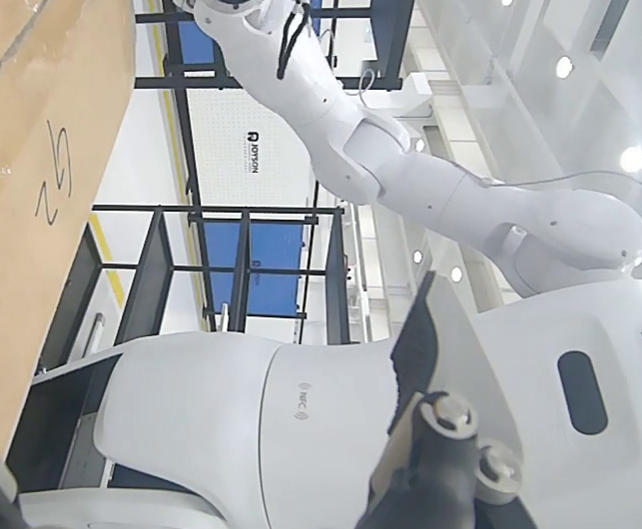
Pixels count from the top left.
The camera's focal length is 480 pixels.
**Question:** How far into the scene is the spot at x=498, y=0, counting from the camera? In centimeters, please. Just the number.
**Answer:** 548.4

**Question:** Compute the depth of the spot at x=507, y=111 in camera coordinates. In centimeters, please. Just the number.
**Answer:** 532.5

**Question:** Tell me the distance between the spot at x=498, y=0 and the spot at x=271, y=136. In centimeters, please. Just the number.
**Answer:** 346.4

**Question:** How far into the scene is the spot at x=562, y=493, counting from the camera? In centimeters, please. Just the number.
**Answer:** 38.8

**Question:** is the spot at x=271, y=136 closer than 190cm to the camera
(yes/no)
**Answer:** no

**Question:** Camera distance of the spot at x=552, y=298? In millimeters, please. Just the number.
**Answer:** 495

